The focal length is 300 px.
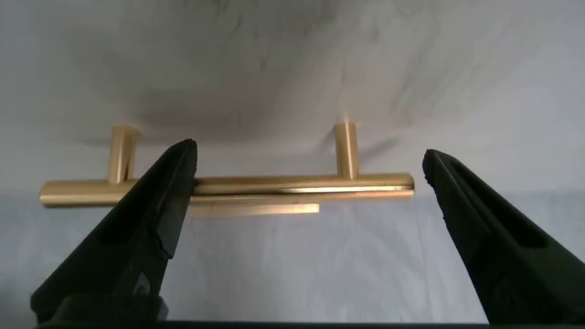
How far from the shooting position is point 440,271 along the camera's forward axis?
0.514 metres

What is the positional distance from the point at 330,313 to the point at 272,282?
0.343 feet

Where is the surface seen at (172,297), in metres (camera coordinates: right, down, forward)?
(-0.186, 0.211, 0.466)

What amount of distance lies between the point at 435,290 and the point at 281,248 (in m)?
0.273

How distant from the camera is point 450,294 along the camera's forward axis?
50.9cm

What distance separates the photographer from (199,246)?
0.486 m

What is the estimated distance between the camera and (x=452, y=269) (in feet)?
1.695

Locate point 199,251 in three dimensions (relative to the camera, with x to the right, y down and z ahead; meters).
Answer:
(-0.148, 0.144, 0.484)

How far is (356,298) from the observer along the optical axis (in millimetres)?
492

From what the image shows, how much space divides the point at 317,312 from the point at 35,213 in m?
0.478

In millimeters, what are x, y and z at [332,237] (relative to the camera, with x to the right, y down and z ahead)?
(69, 126, 508)

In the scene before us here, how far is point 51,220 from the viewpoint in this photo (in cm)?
47.5

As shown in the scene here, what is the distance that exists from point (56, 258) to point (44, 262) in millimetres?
18

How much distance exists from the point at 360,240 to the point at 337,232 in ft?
0.137

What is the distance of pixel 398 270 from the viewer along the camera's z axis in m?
0.508

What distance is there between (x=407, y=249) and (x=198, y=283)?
1.150 ft

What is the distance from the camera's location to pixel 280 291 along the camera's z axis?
0.482m

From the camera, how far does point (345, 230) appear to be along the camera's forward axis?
512 millimetres
